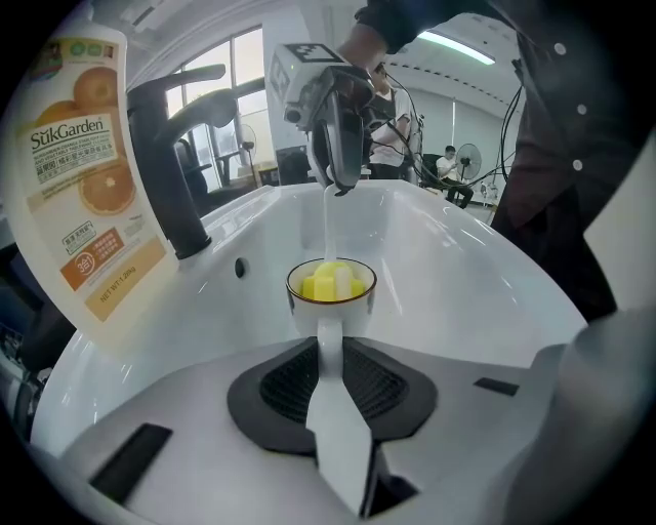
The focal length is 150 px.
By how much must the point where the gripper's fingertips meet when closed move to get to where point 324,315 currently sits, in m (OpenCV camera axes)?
(-0.012, -0.014, 0.001)

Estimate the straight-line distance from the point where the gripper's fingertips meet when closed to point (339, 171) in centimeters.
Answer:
14.8

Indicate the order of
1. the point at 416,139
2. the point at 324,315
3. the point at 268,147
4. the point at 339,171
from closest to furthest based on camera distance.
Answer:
the point at 324,315 → the point at 339,171 → the point at 416,139 → the point at 268,147

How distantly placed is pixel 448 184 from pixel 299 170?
2.78 metres

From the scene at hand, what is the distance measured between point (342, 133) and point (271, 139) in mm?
4057

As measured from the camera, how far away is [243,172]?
3.00 metres

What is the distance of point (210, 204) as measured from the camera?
39.51 inches

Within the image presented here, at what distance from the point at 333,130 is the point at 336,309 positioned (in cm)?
17.0

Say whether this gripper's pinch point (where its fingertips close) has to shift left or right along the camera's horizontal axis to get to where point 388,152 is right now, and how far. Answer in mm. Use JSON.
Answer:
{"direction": "right", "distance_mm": 433}

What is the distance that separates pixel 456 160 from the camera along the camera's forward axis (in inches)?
82.40

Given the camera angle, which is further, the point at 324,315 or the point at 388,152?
the point at 388,152

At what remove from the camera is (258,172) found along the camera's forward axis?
297.7 centimetres

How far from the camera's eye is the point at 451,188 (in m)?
2.18

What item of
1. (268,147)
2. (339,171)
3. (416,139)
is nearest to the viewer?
(339,171)

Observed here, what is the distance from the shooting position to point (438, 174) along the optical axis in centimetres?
242.4

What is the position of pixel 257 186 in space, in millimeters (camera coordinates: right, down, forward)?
(-1615, -1700, 3088)

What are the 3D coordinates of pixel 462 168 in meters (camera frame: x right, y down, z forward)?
(2.466, -1.732, 2.081)

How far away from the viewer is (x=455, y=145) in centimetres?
259.4

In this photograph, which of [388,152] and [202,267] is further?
[388,152]

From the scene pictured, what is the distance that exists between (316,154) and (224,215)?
16.9cm

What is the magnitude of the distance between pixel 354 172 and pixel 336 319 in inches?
5.51

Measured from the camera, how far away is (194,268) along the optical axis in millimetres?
116

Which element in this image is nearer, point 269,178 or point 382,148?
point 382,148

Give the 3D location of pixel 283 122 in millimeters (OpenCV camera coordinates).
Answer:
(-992, -2982, 2572)

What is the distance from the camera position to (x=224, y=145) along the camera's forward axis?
2.90 m

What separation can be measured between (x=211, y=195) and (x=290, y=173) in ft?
6.61
